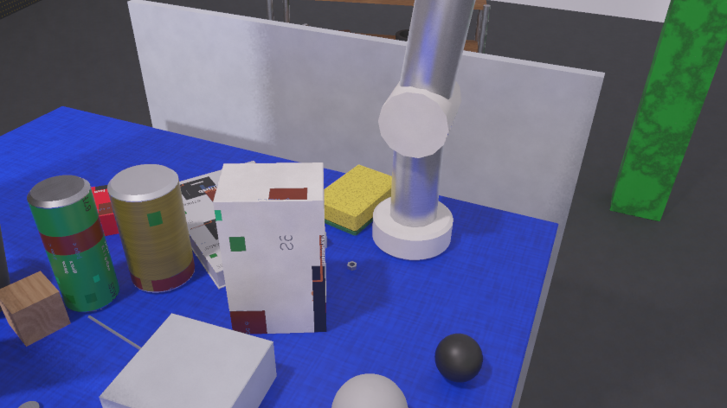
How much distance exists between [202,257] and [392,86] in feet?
1.496

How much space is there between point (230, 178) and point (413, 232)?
22.8 centimetres

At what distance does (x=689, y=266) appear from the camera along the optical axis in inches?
78.44

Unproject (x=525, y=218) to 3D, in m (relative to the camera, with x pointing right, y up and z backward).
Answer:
(0.205, -0.018, -0.748)

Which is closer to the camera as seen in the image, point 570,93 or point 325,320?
point 325,320

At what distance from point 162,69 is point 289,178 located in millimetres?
737

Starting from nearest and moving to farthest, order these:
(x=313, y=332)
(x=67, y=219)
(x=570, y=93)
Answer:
(x=67, y=219) < (x=313, y=332) < (x=570, y=93)

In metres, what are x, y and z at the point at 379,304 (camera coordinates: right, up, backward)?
(0.017, -0.104, -0.613)

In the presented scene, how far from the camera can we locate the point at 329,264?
0.665 meters

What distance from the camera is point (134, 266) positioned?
0.603 metres

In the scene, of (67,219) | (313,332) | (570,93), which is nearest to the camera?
(67,219)

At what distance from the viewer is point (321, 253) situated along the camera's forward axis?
1.720 ft

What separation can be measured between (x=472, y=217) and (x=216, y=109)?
23.83 inches

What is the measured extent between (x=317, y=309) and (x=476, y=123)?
49.4 centimetres

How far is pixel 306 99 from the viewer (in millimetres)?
1045

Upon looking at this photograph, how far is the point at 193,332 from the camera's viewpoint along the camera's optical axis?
1.689 feet

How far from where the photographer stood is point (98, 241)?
22.32 inches

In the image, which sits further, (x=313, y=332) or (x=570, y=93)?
(x=570, y=93)

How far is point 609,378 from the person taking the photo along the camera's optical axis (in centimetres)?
159.3

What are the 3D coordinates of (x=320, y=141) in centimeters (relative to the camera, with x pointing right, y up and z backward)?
(-7.8, 11.4, -107.9)

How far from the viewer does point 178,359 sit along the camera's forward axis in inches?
19.28

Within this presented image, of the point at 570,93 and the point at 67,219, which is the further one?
the point at 570,93

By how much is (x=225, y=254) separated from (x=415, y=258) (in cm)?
23.4
